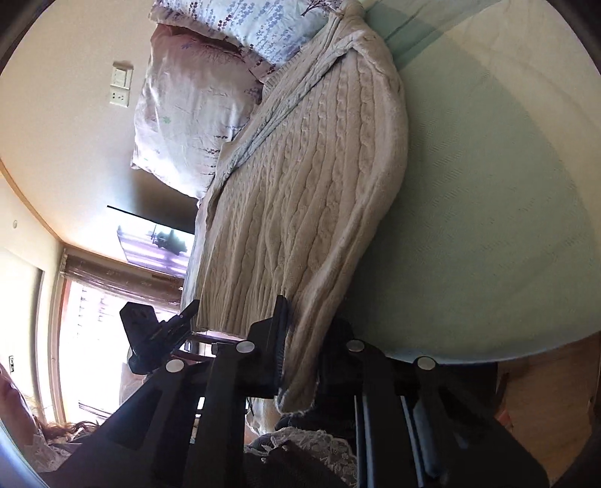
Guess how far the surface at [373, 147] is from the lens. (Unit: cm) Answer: 11.4 centimetres.
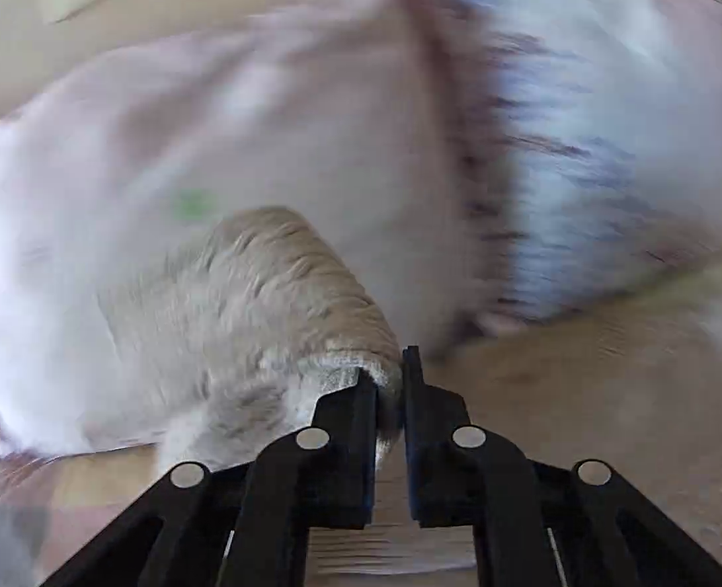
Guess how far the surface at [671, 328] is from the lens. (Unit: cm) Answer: 29.1 centimetres.
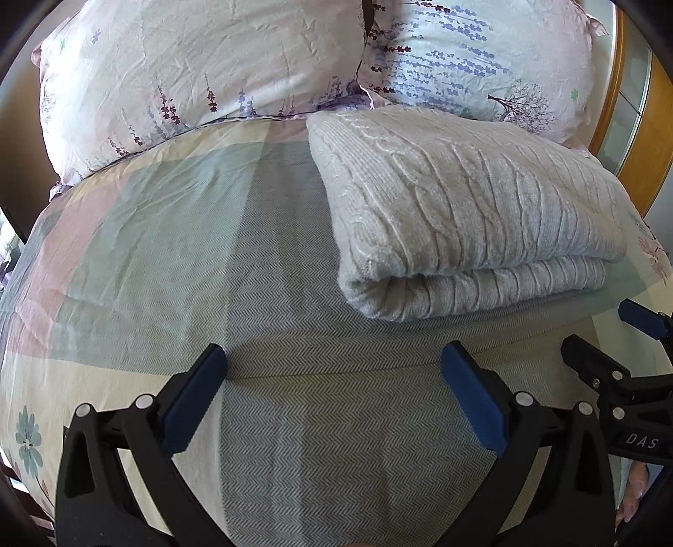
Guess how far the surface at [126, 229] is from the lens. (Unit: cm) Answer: 16.2 centimetres.
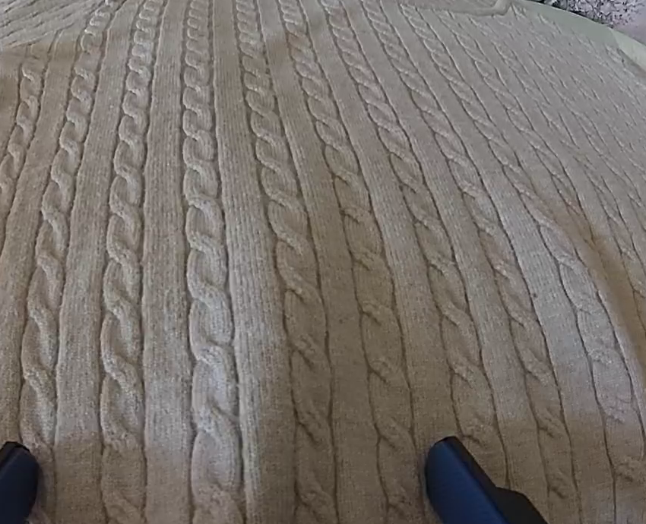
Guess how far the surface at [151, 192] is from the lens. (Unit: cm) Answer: 14.9 centimetres.
